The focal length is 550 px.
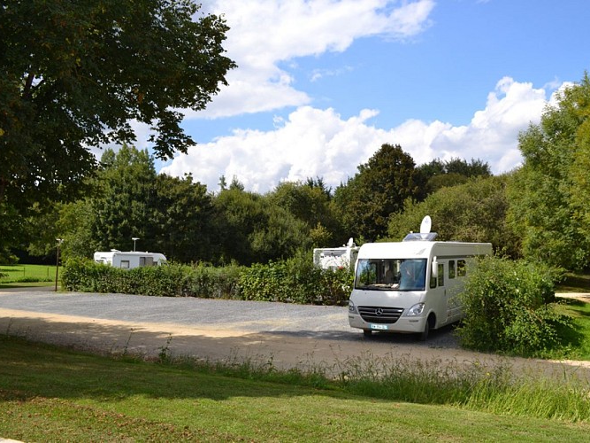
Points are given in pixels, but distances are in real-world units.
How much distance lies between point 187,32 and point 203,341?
293 inches

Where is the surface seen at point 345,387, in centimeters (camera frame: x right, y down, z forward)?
(71, 235, 775)

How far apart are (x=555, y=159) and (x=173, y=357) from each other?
66.7 feet

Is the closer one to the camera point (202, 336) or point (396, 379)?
point (396, 379)

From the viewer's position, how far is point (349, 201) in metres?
62.1

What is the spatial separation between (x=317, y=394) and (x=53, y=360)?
15.7 ft

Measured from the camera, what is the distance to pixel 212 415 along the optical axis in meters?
5.14

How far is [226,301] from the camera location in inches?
950

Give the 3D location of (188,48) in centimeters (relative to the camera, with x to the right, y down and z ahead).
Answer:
(-250, -408, 1300)

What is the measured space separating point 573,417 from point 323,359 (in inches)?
224

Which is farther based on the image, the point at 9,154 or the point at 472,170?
the point at 472,170

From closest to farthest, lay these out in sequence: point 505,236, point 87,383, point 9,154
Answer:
point 87,383, point 9,154, point 505,236

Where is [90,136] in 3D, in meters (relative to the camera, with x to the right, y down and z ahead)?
(-4.27, -1.77, 11.57)

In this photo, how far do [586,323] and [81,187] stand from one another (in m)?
12.8

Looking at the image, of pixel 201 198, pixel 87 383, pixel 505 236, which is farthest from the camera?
pixel 201 198

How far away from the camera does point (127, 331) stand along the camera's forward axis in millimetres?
15426

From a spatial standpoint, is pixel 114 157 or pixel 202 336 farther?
pixel 114 157

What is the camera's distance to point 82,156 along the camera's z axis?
12.6 metres

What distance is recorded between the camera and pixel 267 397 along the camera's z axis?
6.23 meters

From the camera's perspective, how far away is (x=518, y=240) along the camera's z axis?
123 feet

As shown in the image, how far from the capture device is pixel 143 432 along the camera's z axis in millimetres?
4658

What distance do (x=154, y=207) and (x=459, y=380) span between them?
132 feet

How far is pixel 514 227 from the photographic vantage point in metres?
28.4
